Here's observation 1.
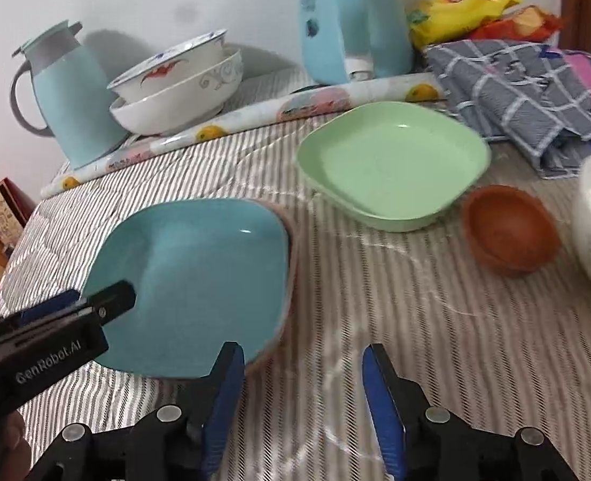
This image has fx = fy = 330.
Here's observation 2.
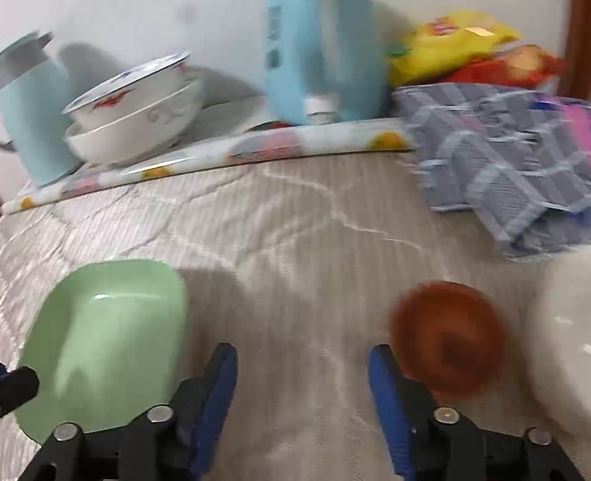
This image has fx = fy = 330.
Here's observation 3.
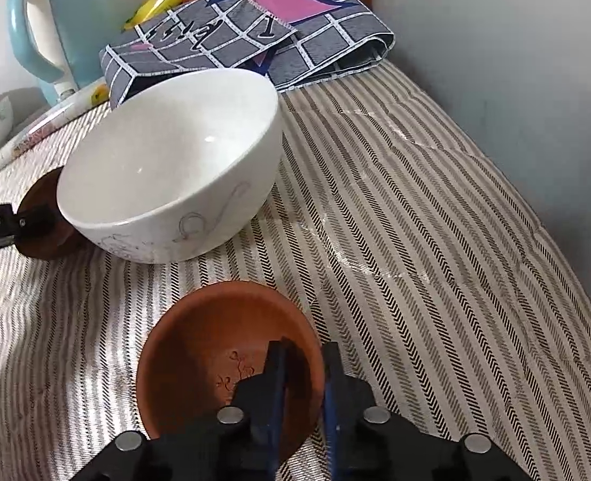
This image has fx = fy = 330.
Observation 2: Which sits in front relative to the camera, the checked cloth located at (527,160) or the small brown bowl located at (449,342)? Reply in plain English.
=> Checking the checked cloth located at (527,160) against the small brown bowl located at (449,342), the one with less depth is the small brown bowl.
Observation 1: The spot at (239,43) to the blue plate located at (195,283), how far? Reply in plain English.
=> Measured in 3D, the distance from the spot at (239,43) to the blue plate located at (195,283) is 424 millimeters.
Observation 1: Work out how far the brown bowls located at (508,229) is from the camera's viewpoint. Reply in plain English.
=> The brown bowls located at (508,229) sit 200 millimeters from the camera.
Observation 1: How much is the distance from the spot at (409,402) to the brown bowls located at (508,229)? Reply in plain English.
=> Going straight from the spot at (409,402) to the brown bowls located at (508,229) covers 183 millimeters.
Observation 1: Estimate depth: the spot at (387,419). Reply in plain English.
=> Judging by eye, the spot at (387,419) is 74 millimeters from the camera.
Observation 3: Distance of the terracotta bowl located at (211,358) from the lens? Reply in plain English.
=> The z-distance from the camera to the terracotta bowl located at (211,358) is 120 millimeters.
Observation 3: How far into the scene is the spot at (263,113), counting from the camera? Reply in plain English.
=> Looking through the camera, the spot at (263,113) is about 152 millimeters away.
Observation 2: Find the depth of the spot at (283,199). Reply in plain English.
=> From the lens, the spot at (283,199) is about 296 millimeters away.
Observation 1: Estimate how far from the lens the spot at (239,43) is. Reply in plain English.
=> From the lens, the spot at (239,43) is about 465 millimeters away.
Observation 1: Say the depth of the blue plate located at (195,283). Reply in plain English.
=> The estimated depth of the blue plate located at (195,283) from the camera is 233 millimeters.
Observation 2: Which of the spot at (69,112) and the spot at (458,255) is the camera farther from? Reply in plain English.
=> Seen from the camera, of the spot at (69,112) and the spot at (458,255) the further one is the spot at (69,112).
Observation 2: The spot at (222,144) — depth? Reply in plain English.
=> The spot at (222,144) sits 329 millimeters from the camera.
